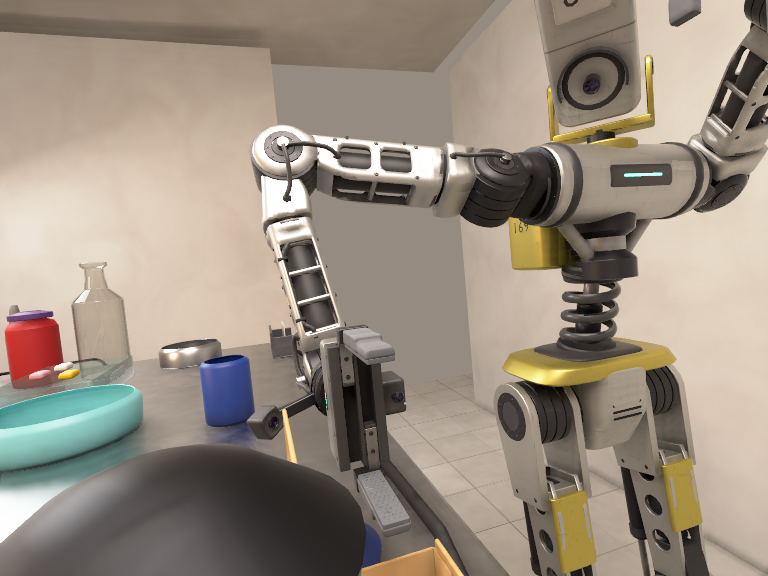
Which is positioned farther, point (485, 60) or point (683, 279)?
point (485, 60)

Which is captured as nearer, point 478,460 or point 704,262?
point 704,262

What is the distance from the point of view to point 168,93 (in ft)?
7.878

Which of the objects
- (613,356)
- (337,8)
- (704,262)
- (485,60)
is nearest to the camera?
(613,356)

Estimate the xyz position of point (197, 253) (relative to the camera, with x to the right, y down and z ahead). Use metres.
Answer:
(-1.121, -0.207, 2.468)

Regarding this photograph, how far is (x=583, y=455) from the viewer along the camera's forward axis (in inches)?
27.12

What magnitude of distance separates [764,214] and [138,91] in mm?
2946

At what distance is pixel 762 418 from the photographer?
1.338 meters

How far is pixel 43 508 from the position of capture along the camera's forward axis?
0.113 meters

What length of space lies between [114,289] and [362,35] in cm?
219.9

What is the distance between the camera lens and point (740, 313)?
1367 mm

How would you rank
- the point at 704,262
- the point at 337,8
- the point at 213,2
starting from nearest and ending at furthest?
1. the point at 704,262
2. the point at 213,2
3. the point at 337,8

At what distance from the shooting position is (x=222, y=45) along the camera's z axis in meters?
2.655

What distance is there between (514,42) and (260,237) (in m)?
1.868

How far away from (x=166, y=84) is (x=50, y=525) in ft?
9.412

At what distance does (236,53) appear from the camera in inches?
98.57

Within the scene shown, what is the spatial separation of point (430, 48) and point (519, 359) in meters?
2.860

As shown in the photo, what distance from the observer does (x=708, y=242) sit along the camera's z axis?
1.440 m

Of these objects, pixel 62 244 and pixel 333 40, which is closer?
pixel 62 244

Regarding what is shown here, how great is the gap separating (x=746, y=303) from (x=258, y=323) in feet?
7.669

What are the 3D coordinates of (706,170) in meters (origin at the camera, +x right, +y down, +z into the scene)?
(0.515, -0.188, 0.656)

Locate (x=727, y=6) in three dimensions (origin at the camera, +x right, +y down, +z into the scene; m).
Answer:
(1.096, -0.898, 1.311)

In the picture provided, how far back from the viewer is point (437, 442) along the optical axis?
2589 mm
